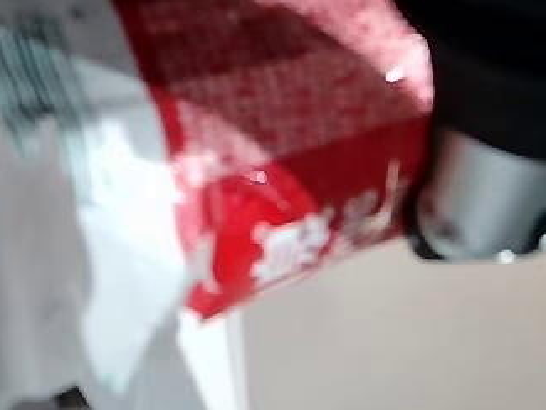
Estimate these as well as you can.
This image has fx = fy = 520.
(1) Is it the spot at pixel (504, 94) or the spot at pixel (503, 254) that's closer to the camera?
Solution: The spot at pixel (504, 94).
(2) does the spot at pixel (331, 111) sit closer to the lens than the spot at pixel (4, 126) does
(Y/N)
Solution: N.
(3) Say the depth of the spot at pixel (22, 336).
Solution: About 9.6 cm.
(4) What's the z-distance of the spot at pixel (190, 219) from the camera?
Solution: About 8.8 cm.
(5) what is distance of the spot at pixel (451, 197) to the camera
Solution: About 9.0 cm.
